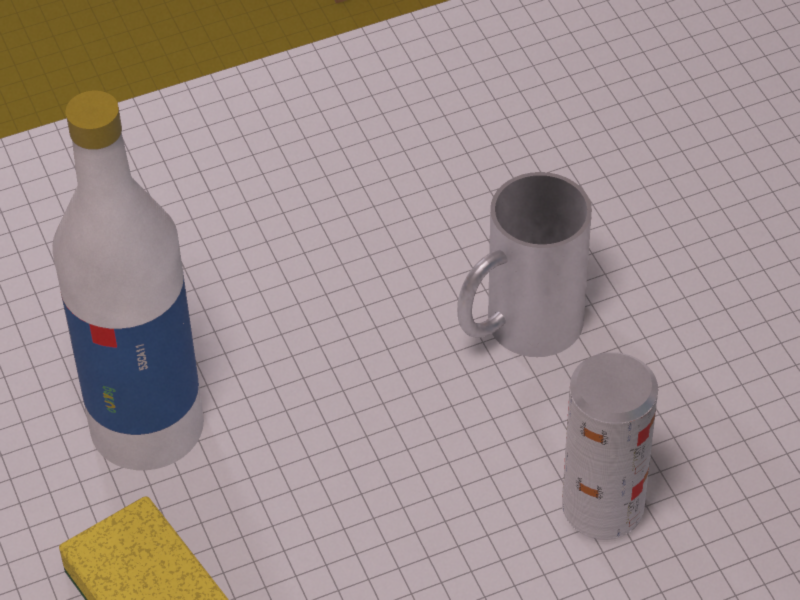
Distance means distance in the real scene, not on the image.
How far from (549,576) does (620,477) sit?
8.7cm

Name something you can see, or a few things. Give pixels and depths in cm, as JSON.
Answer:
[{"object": "can", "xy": [608, 444], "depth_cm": 137.2}, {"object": "bottle", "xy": [125, 301], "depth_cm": 136.1}]

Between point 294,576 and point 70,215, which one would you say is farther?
point 294,576

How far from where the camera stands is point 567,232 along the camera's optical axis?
1533 mm

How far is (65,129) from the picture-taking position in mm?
1692

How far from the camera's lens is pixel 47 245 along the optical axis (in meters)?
1.621

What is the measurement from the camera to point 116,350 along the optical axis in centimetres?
139.7

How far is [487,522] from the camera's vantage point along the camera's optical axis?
4.809 ft

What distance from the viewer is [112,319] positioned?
4.505 ft

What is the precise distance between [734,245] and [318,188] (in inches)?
11.86

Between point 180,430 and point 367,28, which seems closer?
point 180,430

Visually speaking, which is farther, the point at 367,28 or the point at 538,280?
the point at 367,28

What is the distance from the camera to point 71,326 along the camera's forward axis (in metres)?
1.405

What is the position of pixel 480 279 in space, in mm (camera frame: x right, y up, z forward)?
(52, 13, 1476)

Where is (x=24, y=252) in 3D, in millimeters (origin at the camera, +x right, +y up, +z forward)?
(-266, 34, 1617)

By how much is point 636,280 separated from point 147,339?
1.238ft

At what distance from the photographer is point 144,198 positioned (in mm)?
1347

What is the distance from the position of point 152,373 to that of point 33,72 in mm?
1399
